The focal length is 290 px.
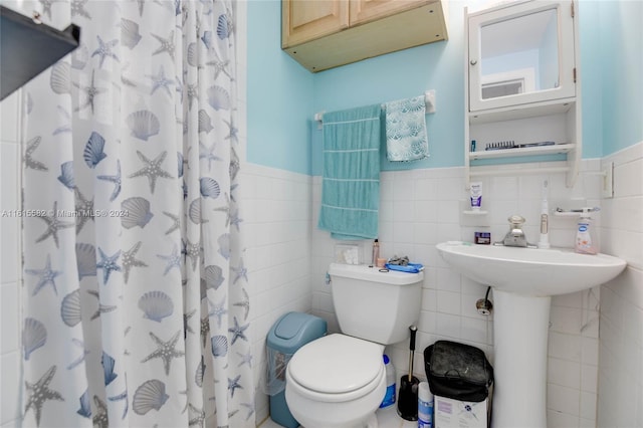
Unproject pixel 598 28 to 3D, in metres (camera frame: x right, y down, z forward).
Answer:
(1.22, -0.81, 1.27)

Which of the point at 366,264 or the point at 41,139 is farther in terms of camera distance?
the point at 366,264

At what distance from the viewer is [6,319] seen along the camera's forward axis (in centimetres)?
64

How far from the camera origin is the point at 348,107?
70.7 inches

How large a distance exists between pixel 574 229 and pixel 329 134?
1304 millimetres

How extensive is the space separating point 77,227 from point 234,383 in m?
0.84

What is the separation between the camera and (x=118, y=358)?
744 millimetres

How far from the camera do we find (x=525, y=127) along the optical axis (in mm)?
1378

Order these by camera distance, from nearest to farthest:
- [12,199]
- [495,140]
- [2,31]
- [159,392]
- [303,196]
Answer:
[2,31], [12,199], [159,392], [495,140], [303,196]

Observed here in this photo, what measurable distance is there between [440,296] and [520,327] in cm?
40

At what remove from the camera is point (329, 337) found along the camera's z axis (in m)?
1.43

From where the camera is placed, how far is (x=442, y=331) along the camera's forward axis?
4.98 ft

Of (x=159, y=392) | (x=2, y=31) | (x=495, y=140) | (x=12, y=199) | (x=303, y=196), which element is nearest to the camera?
(x=2, y=31)

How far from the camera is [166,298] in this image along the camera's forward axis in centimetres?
88

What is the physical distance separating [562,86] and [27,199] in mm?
1836

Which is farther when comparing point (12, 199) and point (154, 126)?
point (154, 126)

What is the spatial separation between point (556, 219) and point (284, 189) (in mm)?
1327

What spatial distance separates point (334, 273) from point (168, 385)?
89 cm

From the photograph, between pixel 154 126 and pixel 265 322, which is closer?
pixel 154 126

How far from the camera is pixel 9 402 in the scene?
64 cm

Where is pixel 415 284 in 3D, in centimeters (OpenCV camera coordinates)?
(48, 37, 149)

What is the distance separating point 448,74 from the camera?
5.03ft

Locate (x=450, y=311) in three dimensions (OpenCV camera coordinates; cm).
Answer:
(67, 51, 150)
